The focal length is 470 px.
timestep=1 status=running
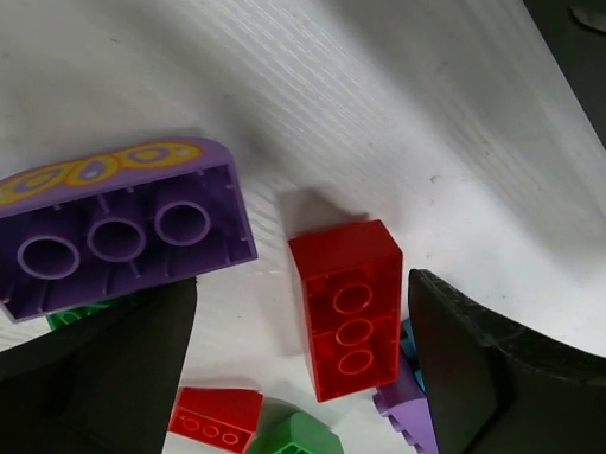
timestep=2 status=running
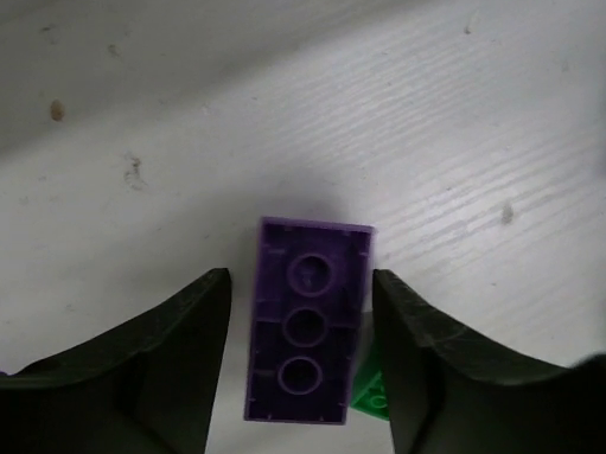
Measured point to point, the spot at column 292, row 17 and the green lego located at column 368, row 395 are 12.3 centimeters apart.
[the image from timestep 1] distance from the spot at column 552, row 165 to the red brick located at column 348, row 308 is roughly 9.1 centimeters
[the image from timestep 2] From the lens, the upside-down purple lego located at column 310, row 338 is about 13.5 centimeters away.
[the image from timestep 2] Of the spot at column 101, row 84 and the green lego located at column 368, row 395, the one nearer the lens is the spot at column 101, row 84.
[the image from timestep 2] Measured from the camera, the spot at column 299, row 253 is 13.0 centimeters away.
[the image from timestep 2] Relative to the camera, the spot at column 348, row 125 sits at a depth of 14.2 centimeters.
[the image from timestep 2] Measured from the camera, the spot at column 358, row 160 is 14.5 centimeters away.
